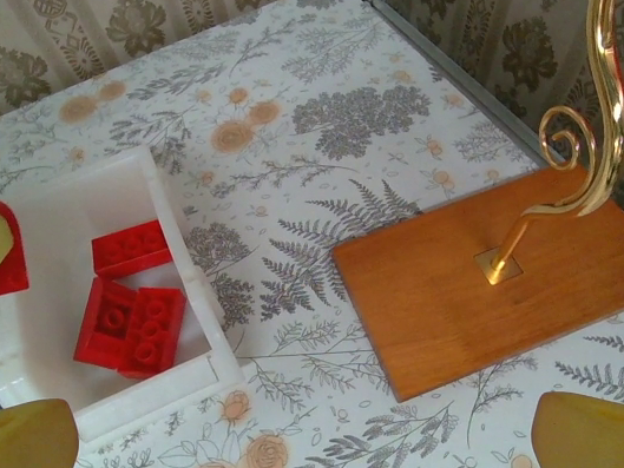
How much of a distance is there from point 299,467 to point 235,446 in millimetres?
45

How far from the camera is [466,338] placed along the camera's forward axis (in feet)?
1.009

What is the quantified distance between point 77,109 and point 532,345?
482 millimetres

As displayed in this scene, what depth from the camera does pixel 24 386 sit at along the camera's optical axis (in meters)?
0.255

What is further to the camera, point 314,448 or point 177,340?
point 177,340

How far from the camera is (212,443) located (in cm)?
30.2

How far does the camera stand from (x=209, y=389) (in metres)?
0.290

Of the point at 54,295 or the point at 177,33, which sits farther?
the point at 177,33

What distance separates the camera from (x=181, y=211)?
0.385 meters

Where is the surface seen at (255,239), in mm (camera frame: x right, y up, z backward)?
(-47, -5, -382)

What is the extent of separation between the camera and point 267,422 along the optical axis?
0.306 m

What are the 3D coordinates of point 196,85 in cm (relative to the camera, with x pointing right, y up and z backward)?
(-12.3, 15.7, -48.7)

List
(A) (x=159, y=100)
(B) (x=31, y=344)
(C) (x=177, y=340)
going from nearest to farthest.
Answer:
(B) (x=31, y=344) → (C) (x=177, y=340) → (A) (x=159, y=100)

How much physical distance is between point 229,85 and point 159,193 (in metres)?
0.209

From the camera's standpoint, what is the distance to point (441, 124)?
43.0cm

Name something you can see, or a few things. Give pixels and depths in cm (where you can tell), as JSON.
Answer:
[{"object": "tray", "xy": [196, 305], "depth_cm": 27.3}, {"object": "orange wooden board", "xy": [508, 276], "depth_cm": 32.8}, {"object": "gold wire stand", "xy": [605, 117]}]

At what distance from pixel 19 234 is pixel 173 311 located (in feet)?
0.442

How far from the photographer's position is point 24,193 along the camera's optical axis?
1.062ft
